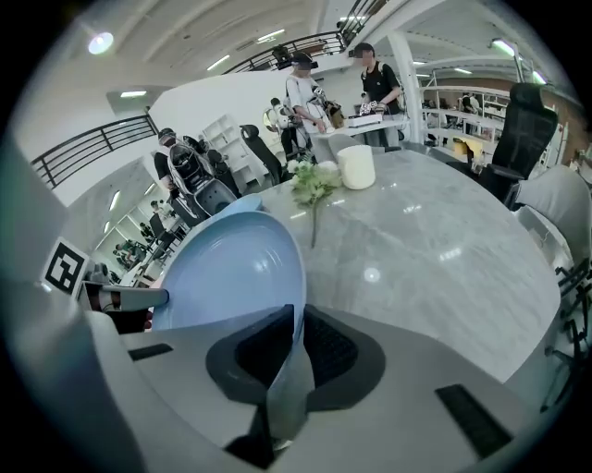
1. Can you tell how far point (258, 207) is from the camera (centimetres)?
44.0 cm
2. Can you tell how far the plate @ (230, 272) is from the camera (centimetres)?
17.7 cm
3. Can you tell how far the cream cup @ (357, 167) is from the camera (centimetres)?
28.7 cm
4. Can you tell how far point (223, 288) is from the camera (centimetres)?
17.0 cm
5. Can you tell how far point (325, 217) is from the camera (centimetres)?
30.5 cm
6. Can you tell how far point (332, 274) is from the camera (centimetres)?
20.6 cm
